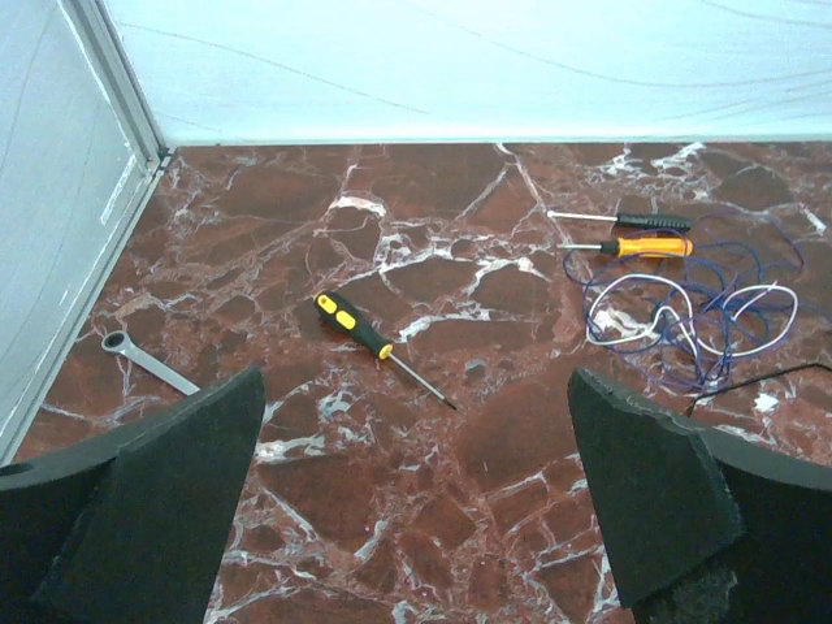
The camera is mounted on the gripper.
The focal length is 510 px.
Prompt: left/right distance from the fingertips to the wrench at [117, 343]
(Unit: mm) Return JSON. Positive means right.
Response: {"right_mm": -249}

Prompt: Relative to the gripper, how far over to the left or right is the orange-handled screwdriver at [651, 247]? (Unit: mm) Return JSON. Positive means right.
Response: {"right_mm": 234}

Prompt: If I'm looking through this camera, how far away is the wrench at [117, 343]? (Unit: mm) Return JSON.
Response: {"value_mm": 430}

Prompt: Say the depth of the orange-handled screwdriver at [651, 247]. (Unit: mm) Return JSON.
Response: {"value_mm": 492}

